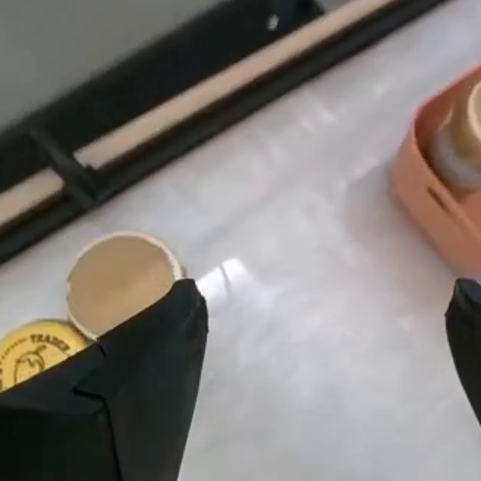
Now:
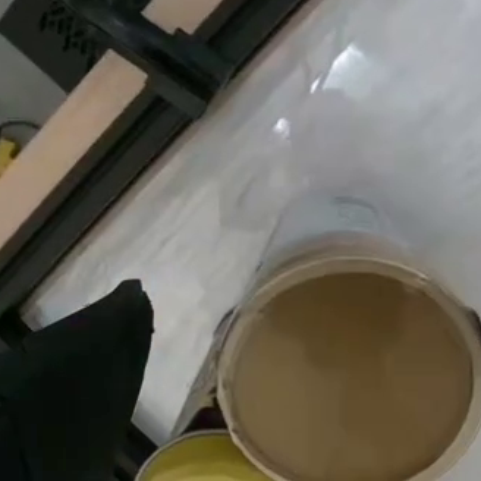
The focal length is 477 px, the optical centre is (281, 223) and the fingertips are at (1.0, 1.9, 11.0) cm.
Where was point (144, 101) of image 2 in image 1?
[60, 194]
